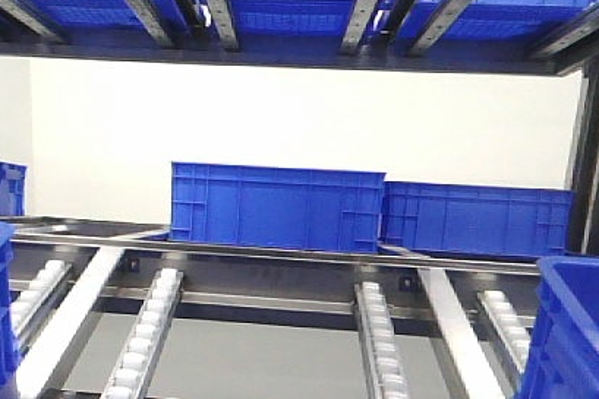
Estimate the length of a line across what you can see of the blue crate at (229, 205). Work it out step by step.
True span: about 42.2 cm
Edges: (173, 202), (377, 212)
Span in pixels = sqrt((377 - 173)^2 + (212 - 202)^2) = 204 px
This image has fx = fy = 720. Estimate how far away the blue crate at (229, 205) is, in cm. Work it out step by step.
Depth = focal length * true span / span in pixels = 720 * 42.2 / 204 = 148.9 cm
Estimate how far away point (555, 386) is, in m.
0.657
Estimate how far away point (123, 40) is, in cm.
206.8
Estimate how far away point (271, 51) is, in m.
2.061
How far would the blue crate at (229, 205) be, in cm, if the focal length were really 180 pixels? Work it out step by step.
Depth = focal length * true span / span in pixels = 180 * 42.2 / 204 = 37.2 cm
